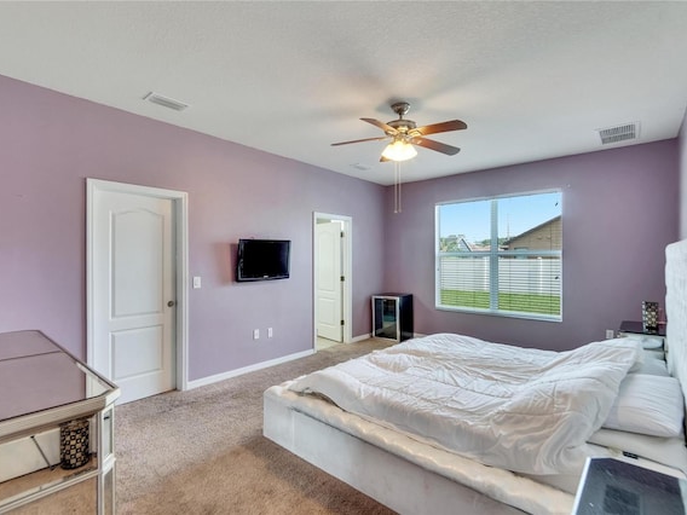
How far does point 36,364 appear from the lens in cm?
142

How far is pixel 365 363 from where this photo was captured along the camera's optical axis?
107 inches

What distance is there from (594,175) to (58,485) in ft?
18.2

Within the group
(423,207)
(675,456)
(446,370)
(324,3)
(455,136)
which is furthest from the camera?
(423,207)

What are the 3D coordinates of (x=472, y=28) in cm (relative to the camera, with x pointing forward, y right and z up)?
(205, 76, 135)

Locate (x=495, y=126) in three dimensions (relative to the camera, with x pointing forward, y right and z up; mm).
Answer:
(3568, 1550, 1341)

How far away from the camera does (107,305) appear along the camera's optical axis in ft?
10.6

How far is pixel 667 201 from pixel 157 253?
566cm

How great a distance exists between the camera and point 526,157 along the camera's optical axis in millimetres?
4714

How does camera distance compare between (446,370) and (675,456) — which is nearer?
(675,456)

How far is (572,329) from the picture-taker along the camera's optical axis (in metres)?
4.62

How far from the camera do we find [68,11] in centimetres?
191

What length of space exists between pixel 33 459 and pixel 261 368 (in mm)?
3398

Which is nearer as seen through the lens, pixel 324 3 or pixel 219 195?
pixel 324 3

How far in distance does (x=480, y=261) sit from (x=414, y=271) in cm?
114

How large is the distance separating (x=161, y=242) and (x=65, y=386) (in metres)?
2.74

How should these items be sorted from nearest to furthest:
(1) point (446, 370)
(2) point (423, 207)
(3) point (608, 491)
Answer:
(3) point (608, 491), (1) point (446, 370), (2) point (423, 207)

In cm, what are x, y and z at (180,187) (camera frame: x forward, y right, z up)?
(366, -172, 74)

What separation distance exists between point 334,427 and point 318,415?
14cm

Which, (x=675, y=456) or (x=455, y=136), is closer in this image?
(x=675, y=456)

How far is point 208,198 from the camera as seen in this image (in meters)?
3.91

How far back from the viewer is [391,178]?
5.99 meters

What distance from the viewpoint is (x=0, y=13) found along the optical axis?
1.92m
